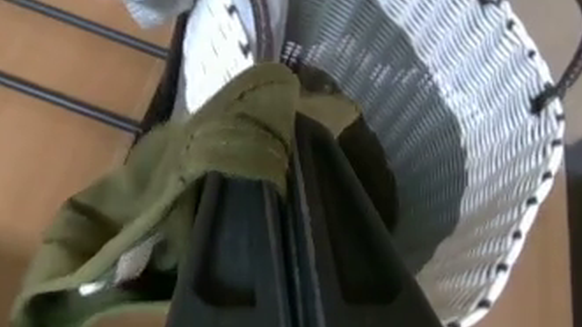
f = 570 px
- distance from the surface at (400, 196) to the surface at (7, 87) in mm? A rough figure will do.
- The real-world distance between the surface at (400, 196) and the surface at (7, 87) is approximately 589 mm.
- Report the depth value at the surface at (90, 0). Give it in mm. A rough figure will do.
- Along the camera's viewing axis, the surface at (90, 0) is 918 mm out.
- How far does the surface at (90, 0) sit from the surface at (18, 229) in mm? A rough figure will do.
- Measured point to point, the surface at (18, 229) and the surface at (90, 0) are 402 mm apart.
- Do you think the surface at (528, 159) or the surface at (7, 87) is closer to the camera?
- Comparing the surface at (528, 159) with the surface at (7, 87), the nearer to the camera is the surface at (528, 159).
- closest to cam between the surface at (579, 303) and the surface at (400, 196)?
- Between the surface at (579, 303) and the surface at (400, 196), the one closer to the camera is the surface at (400, 196).
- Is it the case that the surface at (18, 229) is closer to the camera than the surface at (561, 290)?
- yes
